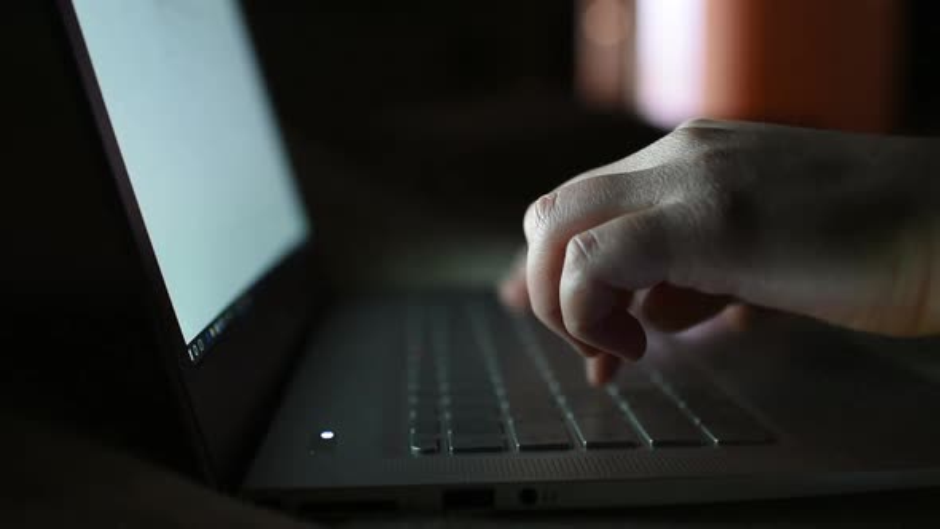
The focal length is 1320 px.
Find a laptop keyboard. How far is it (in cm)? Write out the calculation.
Location: (547, 394)
Endpoints: (410, 368), (770, 435)
Size in the image = √((770 − 410)² + (435 − 368)²) = 366 px
True size ≈ 11.2 cm
Depth = focal length × true size ÷ size in the image = 1320 × 11.2 ÷ 366 = 40.4 cm
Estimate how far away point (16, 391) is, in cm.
35.6
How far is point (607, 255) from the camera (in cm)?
35.1
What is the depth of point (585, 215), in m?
0.368
